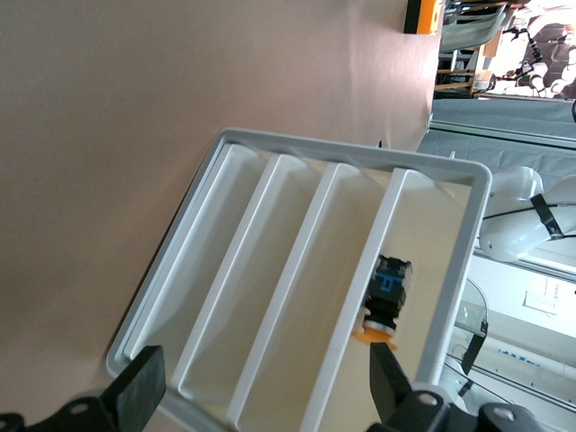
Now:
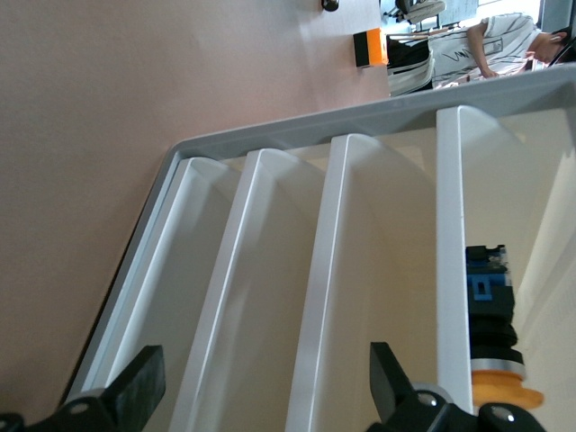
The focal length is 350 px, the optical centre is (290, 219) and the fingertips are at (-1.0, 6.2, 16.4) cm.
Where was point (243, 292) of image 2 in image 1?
[252, 245]
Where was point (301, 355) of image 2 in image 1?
[275, 294]
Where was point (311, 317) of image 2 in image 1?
[286, 274]
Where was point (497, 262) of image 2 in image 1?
[403, 271]
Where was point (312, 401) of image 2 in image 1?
[275, 321]
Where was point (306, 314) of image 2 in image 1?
[284, 272]
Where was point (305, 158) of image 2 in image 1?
[311, 165]
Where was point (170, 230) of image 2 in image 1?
[211, 194]
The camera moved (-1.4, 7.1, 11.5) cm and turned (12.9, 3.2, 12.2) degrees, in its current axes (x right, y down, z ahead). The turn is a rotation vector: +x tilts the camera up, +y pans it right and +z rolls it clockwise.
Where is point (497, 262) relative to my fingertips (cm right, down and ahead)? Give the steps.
Match in image 1: (403, 271)
Lens distortion: small
With the camera's turn undone = (403, 271) rotated by (-12.9, -3.2, -12.2) degrees = (404, 329)
Disparity in x = 404 - 497 = -93 px
Pixels from centre = 404 - 290 = 114 px
Depth = (focal length · move right - pixels from centre · move ahead) / disparity = (350 · (-1.4) - 114 · 11.5) / (-93) = (-490 - 1311) / (-93) = -1801 / (-93) = 19.4 cm
Right of the camera = (x - centre x) · depth / focal length = (497 - 290) · 19.4 / 350 = 11.5 cm
Down from the camera = (y - centre y) · depth / focal length = (262 - 219) · 19.4 / 350 = 2.4 cm
Offset = (right, down, depth) - fingertips = (11.5, 2.4, 19.4) - (-1.0, 6.2, 16.4) = (12.5, -3.8, 3.0) cm
Between the fingers? no
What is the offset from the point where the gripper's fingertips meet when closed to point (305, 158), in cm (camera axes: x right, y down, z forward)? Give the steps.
Match in image 1: (311, 165)
Lens distortion: small
With the camera's turn undone = (311, 165) rotated by (-12.9, -3.2, -12.2) degrees = (288, 243)
Disparity in y = 243 - 158 = 85 px
Pixels from centre = 243 - 219 = 24 px
Depth = (focal length · move down - pixels from centre · move ahead) / disparity = (350 · 7.1 - 24 · 11.5) / 85 = (2485 - 276) / 85 = 2209 / 85 = 26.0 cm
Right of the camera = (x - centre x) · depth / focal length = (305 - 290) · 26.0 / 350 = 1.1 cm
Down from the camera = (y - centre y) · depth / focal length = (158 - 219) · 26.0 / 350 = -4.5 cm
Offset = (right, down, depth) - fingertips = (1.1, -4.5, 26.0) - (-1.0, 6.2, 16.4) = (2.1, -10.7, 9.6) cm
Between the fingers? no
